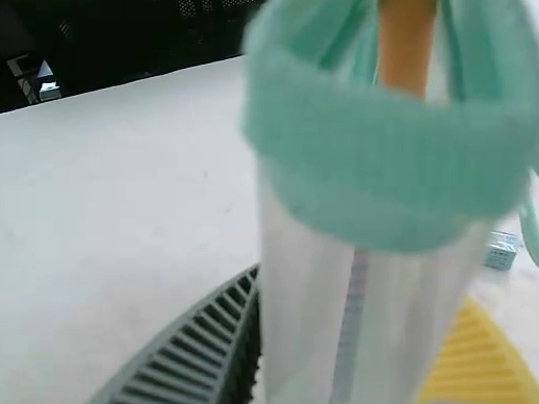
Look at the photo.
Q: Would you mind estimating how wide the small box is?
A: It's about 1.6 cm across.
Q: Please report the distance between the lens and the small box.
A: Looks like 27.8 cm.
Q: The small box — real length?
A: Approximately 2.2 cm.
